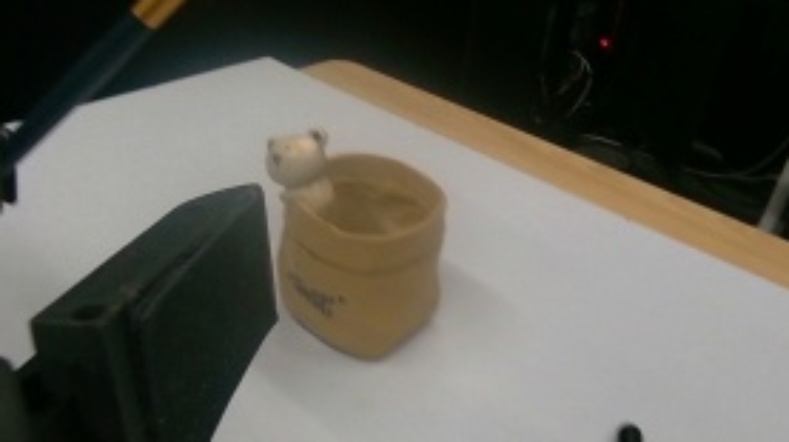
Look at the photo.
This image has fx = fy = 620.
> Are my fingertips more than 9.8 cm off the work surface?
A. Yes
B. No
A. Yes
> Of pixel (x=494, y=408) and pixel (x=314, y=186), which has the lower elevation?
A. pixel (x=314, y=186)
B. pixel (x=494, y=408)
B. pixel (x=494, y=408)
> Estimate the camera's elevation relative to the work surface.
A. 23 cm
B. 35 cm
A. 23 cm
